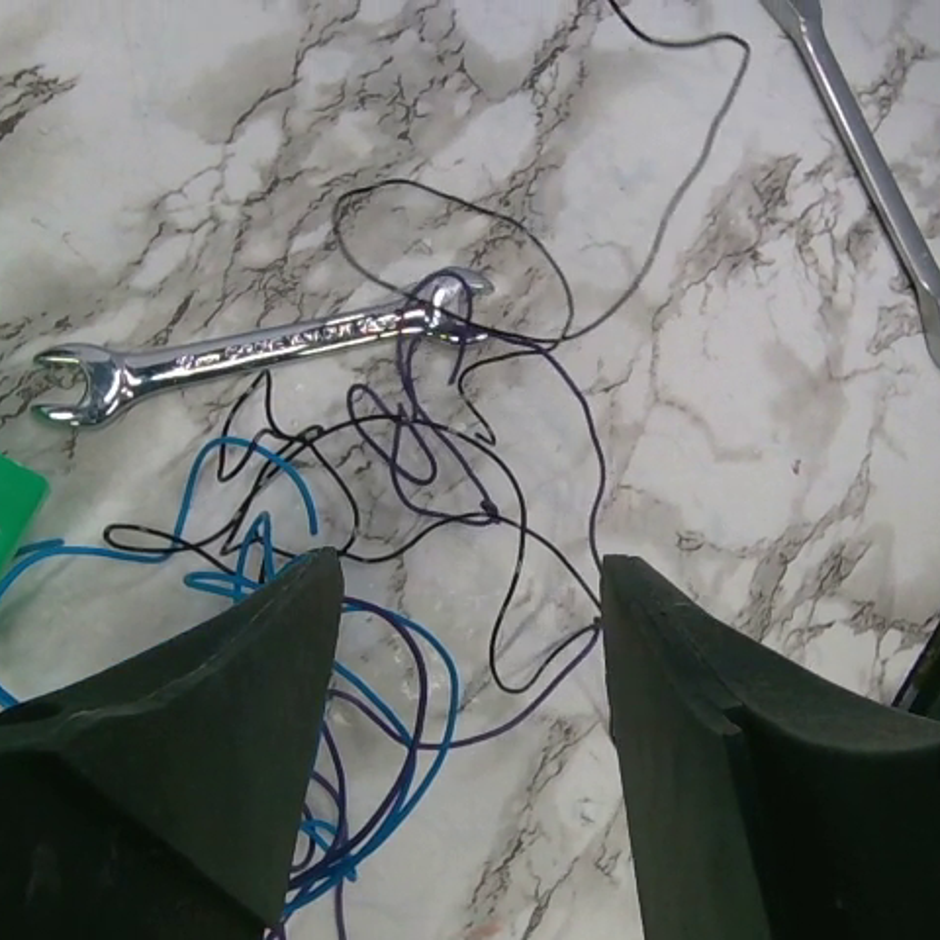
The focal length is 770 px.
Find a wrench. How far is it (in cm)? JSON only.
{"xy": [118, 376], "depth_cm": 22.0}
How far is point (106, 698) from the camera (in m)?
0.078
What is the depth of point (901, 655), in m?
0.343
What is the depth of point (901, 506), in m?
0.359
